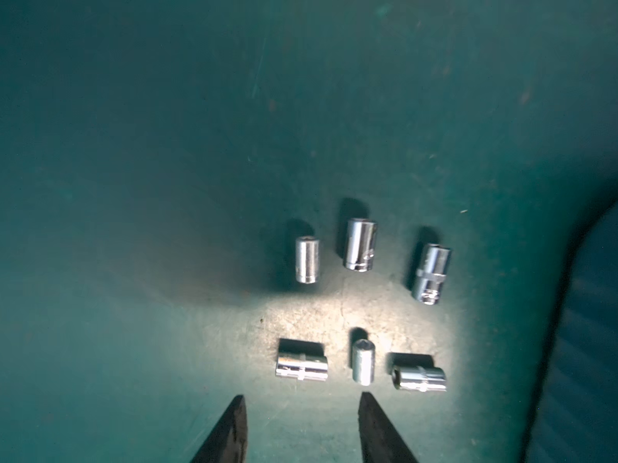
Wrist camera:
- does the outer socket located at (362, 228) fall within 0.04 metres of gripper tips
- no
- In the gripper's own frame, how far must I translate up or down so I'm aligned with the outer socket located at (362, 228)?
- up by 0.041 metres
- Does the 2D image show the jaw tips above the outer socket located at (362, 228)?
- no
